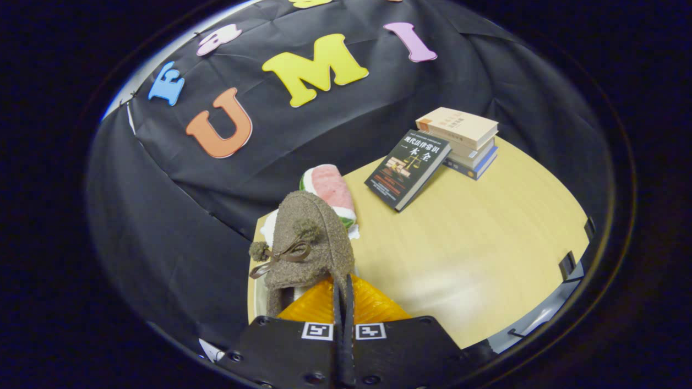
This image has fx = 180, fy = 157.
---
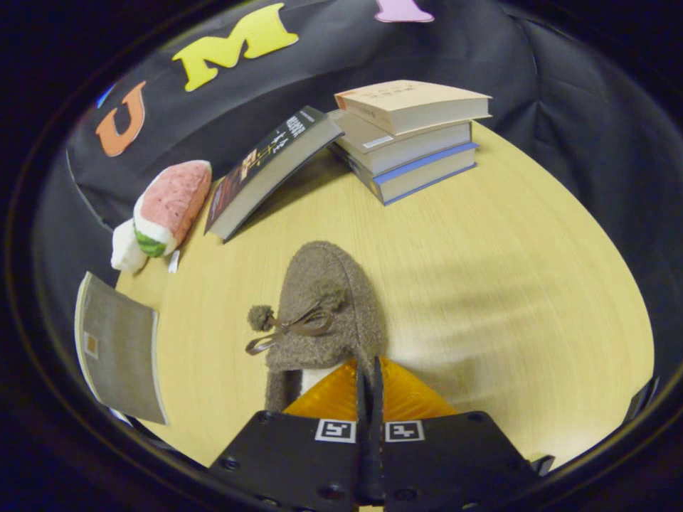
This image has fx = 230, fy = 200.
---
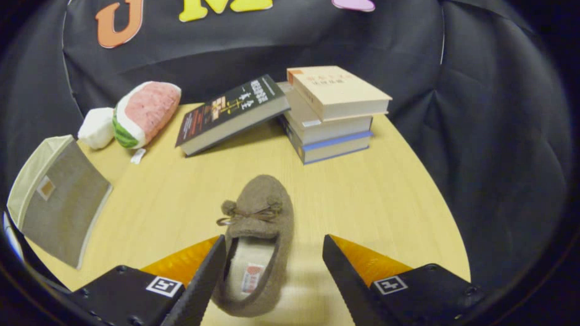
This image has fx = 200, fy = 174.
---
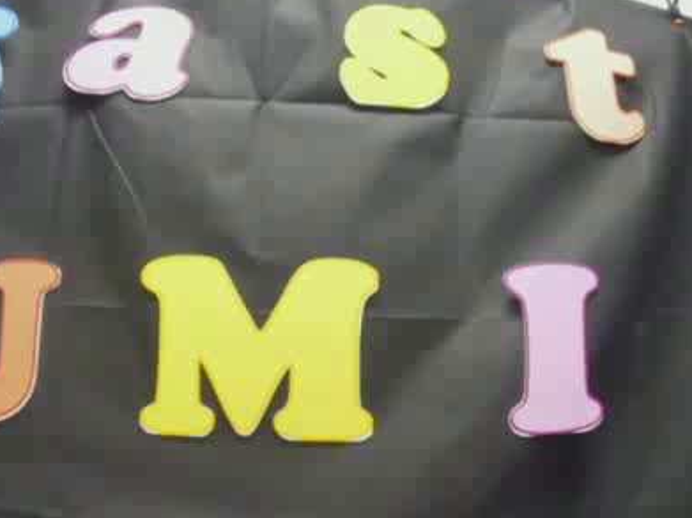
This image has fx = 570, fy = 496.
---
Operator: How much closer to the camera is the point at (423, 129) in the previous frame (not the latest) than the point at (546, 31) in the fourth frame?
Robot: 21.6 centimeters.
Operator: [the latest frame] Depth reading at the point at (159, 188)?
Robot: 86.4 centimeters.
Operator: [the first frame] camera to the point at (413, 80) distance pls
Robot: 57.6 centimeters.
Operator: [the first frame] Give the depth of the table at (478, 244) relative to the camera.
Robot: 31.4 centimeters.
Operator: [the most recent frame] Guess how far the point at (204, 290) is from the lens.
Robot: 83.3 centimeters.
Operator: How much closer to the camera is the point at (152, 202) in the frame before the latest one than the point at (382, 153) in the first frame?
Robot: 50.5 centimeters.
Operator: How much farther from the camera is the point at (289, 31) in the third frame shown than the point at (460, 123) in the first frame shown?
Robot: 8.6 centimeters.
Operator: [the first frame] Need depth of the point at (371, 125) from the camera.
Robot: 71.5 centimeters.
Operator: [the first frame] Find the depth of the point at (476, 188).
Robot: 42.5 centimeters.
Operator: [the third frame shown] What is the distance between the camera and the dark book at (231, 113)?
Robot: 39.4 centimeters.
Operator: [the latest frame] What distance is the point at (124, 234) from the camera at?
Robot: 84.8 centimeters.
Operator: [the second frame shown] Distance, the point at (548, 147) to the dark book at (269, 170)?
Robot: 82.1 centimeters.
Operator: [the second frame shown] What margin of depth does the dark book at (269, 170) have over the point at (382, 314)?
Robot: 8.8 centimeters.
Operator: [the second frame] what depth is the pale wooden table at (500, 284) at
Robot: 17.2 centimeters.
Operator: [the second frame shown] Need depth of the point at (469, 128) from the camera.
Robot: 22.1 centimeters.
